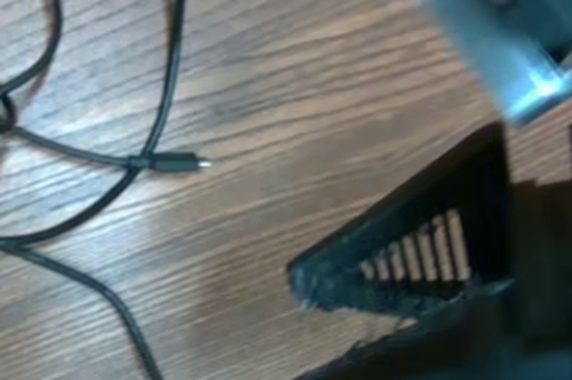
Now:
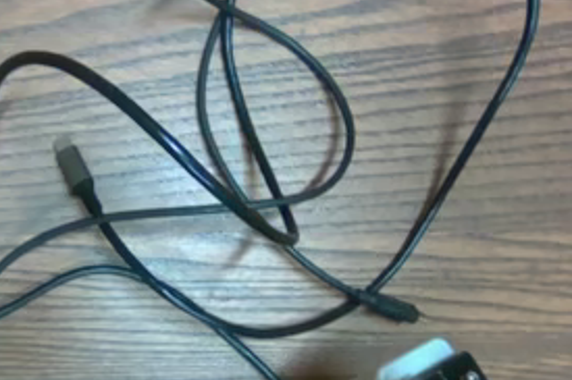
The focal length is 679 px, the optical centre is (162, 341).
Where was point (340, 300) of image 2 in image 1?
[119, 174]
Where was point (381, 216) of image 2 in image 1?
[129, 75]
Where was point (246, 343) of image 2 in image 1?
[40, 252]
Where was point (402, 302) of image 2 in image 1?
[180, 153]
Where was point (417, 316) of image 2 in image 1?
[201, 163]
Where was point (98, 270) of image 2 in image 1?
out of view
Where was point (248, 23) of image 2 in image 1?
out of view
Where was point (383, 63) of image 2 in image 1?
out of view
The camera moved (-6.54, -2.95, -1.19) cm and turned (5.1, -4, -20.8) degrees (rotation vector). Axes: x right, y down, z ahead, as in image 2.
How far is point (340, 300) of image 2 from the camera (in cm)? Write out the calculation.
Match in image 1: (119, 174)
Lens distortion: small
With the camera's turn undone = (119, 174) rotated by (-5.1, 4, 20.8) degrees = (216, 240)
Disparity in x = 216 - 340 = -124 px
Pixels from centre = 216 - 162 = 54 px
Depth = (focal length * move right - pixels from centre * move ahead) / disparity = (679 * (-6.54) - 54 * (-1.19)) / (-124) = (-4440.66 - (-64.26)) / (-124) = -4376.4 / (-124) = 35.3 cm
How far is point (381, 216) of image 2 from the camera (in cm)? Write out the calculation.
Match in image 1: (129, 75)
Lens distortion: small
With the camera's turn undone = (129, 75) rotated by (-5.1, 4, 20.8) degrees = (259, 154)
Disparity in x = 259 - 381 = -122 px
Pixels from centre = 259 - 162 = 97 px
Depth = (focal length * move right - pixels from centre * move ahead) / disparity = (679 * (-6.54) - 97 * (-1.19)) / (-122) = (-4440.66 - (-115.43)) / (-122) = -4325.23 / (-122) = 35.5 cm
